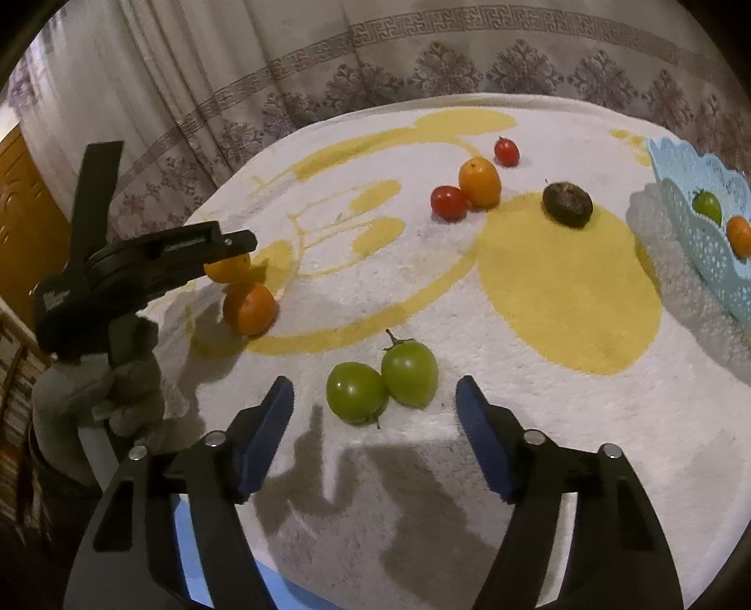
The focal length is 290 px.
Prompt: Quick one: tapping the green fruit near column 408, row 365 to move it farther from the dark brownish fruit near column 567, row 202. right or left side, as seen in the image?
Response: right

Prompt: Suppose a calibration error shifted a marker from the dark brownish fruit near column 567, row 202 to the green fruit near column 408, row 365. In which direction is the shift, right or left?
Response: left

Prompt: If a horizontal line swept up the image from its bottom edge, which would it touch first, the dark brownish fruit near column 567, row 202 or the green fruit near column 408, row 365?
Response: the green fruit

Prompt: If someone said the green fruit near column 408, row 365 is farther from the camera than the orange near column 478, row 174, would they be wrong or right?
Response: wrong

